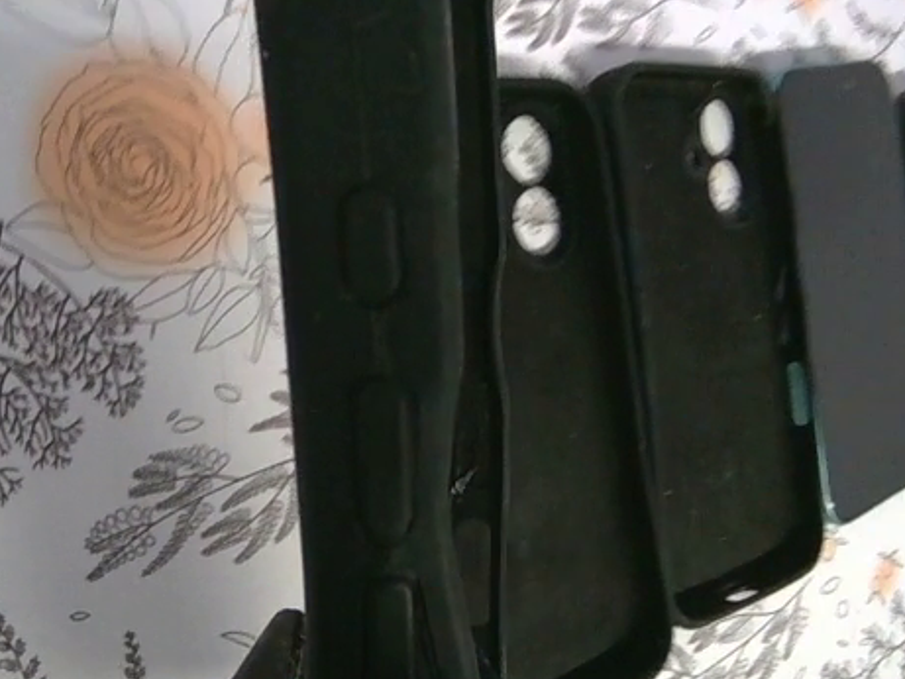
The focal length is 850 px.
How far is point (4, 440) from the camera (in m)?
0.15
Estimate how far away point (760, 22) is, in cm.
26.8
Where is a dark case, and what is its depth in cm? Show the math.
Position in the image: (843, 159)
Edge pixels: (833, 64), (883, 499)
Span in the image = sqrt((883 - 833)^2 + (499 - 64)^2) = 438 px
True span ≈ 14.5 cm
Distance = focal length * true span / span in the image = 850 * 14.5 / 438 = 28.1 cm
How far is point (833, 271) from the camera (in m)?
0.27
